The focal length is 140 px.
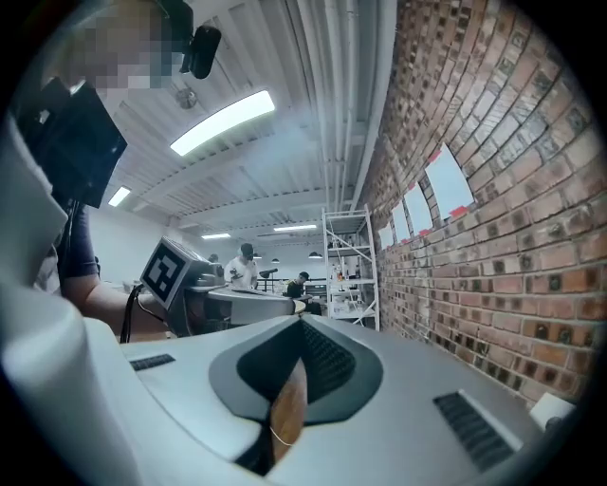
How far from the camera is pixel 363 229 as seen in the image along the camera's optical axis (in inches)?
85.83

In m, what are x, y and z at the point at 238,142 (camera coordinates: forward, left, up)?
(1.761, 0.938, 1.422)

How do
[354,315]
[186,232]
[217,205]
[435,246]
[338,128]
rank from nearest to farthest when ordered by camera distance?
[435,246], [338,128], [354,315], [217,205], [186,232]

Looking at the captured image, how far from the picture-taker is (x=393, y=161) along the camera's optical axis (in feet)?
3.077

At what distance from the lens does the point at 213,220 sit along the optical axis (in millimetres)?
3535

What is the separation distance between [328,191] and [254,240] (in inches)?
107.32

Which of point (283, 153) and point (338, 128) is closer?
point (338, 128)

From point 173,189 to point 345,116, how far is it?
3.370m

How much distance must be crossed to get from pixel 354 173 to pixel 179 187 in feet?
11.152

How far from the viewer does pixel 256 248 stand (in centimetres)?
431.9

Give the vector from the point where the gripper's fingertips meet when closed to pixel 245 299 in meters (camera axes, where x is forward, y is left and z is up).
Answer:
(0.031, 0.053, -0.010)

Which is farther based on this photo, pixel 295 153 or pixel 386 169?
pixel 295 153

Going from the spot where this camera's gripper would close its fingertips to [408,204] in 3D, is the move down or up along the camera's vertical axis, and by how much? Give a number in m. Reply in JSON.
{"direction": "up", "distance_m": 0.291}

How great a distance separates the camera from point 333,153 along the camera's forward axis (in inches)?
65.19

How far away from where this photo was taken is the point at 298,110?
4.473 ft

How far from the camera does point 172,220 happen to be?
11.689 ft

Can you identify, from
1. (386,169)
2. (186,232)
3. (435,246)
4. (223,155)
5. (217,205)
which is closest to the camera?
(435,246)

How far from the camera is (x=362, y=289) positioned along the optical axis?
2280mm

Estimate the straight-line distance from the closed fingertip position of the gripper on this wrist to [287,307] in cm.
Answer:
5.5

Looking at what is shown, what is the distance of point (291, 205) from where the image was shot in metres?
3.181

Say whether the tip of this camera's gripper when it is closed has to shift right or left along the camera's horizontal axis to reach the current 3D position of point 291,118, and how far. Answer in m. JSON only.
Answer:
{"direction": "left", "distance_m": 0.127}

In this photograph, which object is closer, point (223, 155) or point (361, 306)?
point (361, 306)

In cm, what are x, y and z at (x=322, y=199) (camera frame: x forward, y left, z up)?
(307.3, -45.2, 88.2)

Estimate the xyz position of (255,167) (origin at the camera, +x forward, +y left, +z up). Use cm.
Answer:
(230.4, 82.8, 127.5)

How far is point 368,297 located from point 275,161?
8.581ft

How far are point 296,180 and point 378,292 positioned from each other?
2.420 m

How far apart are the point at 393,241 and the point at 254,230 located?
3587 mm
